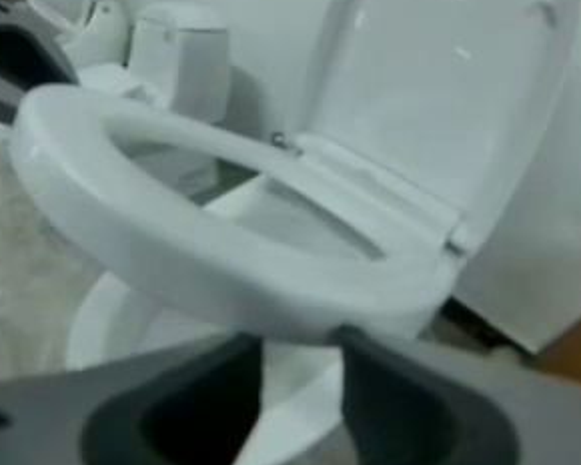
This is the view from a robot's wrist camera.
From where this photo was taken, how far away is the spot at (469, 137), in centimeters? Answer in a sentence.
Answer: The depth of the spot at (469, 137) is 38.3 centimeters.
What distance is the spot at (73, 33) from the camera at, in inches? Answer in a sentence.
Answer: The camera is separated from the spot at (73, 33) by 45.9 inches.
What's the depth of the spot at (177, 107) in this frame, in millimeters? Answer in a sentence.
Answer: The camera sees the spot at (177, 107) at a depth of 803 millimeters.
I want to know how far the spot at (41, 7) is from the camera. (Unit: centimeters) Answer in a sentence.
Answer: The z-distance from the camera to the spot at (41, 7) is 130.2 centimeters.
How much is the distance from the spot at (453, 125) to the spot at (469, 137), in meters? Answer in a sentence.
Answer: The Euclidean distance from the spot at (453, 125) to the spot at (469, 137) measures 0.030 meters.
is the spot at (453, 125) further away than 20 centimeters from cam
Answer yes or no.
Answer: Yes.
